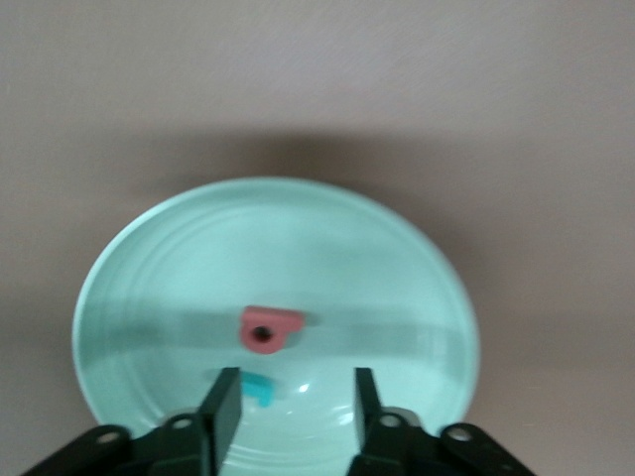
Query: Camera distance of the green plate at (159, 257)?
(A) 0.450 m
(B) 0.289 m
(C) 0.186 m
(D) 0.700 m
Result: C
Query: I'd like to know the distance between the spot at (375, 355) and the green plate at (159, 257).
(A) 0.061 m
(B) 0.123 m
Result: B
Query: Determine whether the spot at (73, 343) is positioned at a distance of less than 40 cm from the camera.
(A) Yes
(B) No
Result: A
